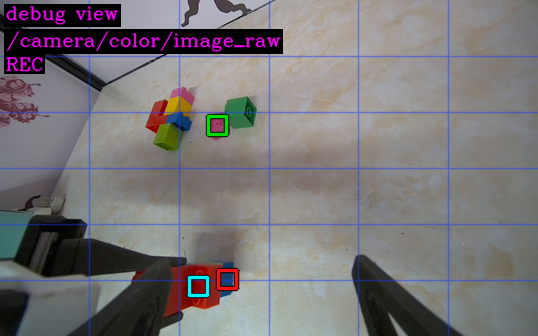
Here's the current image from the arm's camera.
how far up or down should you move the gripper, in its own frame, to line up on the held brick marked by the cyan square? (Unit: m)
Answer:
down by 0.09m
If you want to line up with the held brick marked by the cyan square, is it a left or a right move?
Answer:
left
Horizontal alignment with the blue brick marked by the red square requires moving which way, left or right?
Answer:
left
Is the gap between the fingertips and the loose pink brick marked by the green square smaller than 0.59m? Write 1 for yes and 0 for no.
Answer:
1
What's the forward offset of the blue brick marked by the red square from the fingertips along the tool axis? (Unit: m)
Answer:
around 0.08m
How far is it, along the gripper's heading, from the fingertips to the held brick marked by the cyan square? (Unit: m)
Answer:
around 0.05m
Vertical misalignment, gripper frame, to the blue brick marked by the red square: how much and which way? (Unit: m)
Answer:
down by 0.13m
